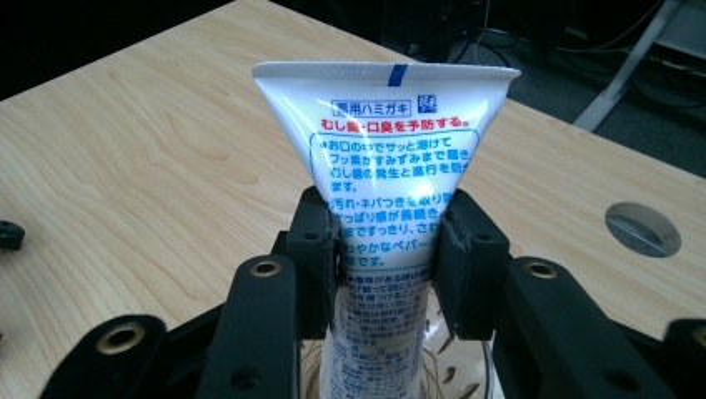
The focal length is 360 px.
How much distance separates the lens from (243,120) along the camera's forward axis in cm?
34.9

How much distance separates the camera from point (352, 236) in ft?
0.290

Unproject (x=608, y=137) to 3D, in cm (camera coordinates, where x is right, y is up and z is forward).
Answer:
(91.6, 22.2, 128.4)

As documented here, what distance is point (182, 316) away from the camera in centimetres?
22.9

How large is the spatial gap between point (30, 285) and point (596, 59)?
1.982 meters

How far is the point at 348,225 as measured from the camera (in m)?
0.088

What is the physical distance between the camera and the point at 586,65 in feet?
5.122

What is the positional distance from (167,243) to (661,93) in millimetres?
1858

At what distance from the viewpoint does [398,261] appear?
0.090 m

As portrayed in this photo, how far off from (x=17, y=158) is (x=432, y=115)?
394 millimetres

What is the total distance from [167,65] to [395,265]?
427 mm

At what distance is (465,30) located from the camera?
65.79 inches

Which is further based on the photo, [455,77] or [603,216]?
[603,216]

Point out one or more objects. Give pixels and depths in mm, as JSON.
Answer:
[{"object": "white toothpaste tube", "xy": [387, 150], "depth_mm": 88}]

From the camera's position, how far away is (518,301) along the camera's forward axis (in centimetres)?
6.6

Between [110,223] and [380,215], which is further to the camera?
[110,223]

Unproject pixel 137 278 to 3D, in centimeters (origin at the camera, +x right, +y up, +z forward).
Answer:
(-14.7, -5.4, 24.6)
